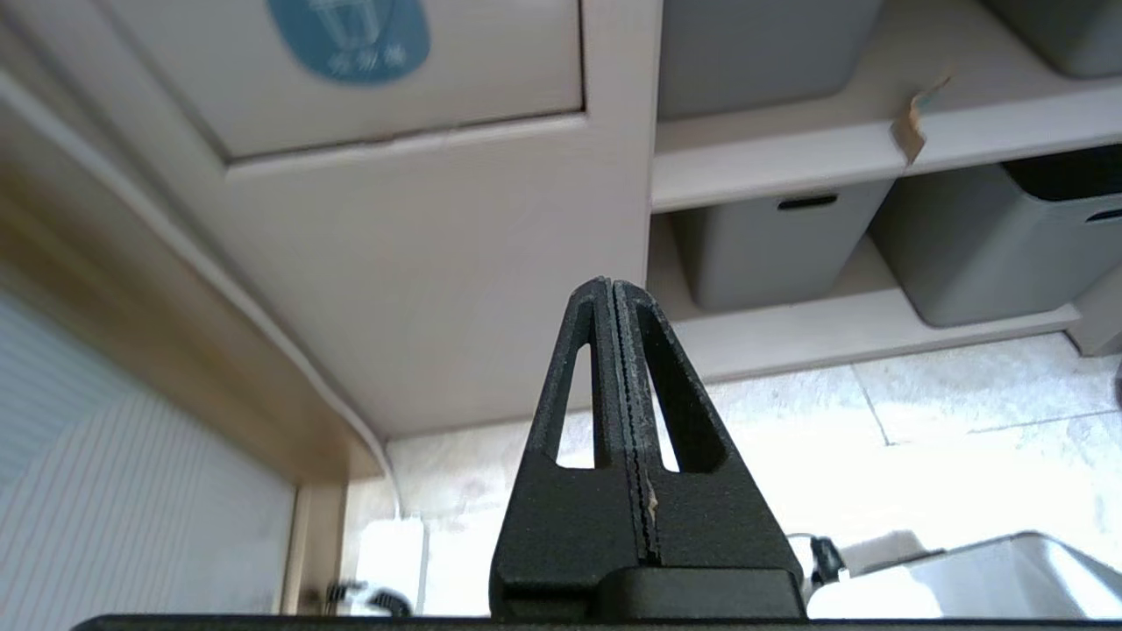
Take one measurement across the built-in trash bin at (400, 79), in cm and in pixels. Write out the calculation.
Real size ≈ 30.0 cm
Opposite edges: (162, 79), (581, 79)
Size in the image = 581 − 162 = 419 px
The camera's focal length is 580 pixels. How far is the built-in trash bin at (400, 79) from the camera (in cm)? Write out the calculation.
Distance from the camera = focal length × real size / size in the image = 580 × 30.0 / 419 = 41.5 cm
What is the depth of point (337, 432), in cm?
80.4
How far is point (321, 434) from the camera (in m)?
0.792
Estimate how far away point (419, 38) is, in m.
0.406
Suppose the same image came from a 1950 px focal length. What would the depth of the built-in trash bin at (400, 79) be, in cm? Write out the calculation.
Distance from the camera = focal length × real size / size in the image = 1950 × 30.0 / 419 = 139.6 cm
